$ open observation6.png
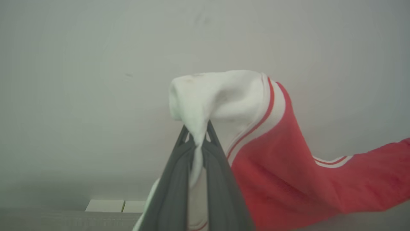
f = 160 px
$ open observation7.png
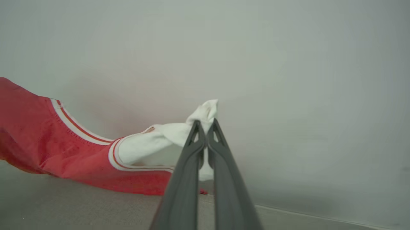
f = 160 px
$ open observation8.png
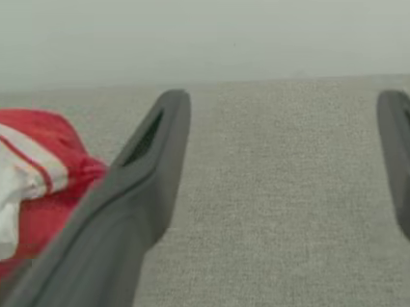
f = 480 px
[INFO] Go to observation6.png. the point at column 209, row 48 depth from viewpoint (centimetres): 25.1
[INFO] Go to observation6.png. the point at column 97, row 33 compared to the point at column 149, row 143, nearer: point at column 97, row 33
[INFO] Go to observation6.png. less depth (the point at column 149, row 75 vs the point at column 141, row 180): point at column 149, row 75
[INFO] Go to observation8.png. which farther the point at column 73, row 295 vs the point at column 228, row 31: point at column 228, row 31
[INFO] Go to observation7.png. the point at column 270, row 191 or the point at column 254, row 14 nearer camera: point at column 254, row 14
